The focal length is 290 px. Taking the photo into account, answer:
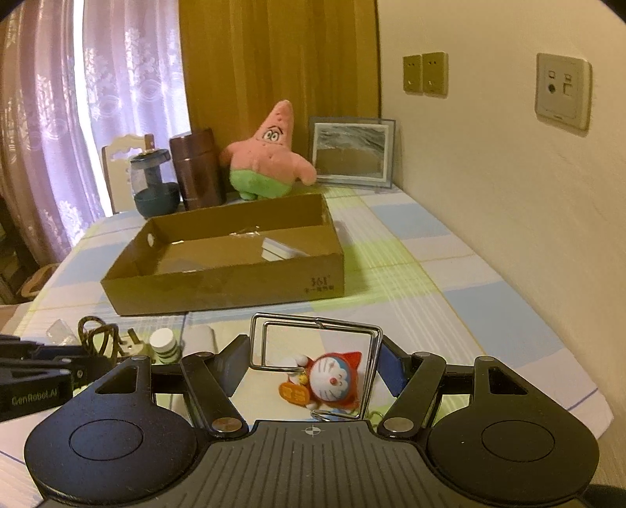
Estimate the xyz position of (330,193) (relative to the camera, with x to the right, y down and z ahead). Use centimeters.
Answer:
(4.2, -18.2, 67.4)

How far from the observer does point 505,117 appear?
0.990 ft

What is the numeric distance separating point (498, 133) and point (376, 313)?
31.5 centimetres

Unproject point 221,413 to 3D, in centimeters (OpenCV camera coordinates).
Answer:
(-2.2, 3.4, 6.1)

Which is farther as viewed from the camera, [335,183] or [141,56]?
[141,56]

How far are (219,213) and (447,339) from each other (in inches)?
16.71

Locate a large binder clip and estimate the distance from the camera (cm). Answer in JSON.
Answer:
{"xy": [315, 344], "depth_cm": 31.3}

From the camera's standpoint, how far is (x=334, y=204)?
0.619m

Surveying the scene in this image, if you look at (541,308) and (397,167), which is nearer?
(541,308)

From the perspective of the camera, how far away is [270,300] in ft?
1.197

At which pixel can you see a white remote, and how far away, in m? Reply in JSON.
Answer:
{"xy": [199, 340], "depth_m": 0.317}

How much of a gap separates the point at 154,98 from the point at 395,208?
1.405 m

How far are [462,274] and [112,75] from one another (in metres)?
1.788

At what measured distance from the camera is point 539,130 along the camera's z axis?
0.249 m

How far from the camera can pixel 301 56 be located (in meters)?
0.579

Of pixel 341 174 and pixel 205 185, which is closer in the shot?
pixel 205 185

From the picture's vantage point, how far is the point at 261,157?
59.3 cm

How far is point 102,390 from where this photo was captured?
6.2 cm

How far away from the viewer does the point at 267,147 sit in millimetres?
599
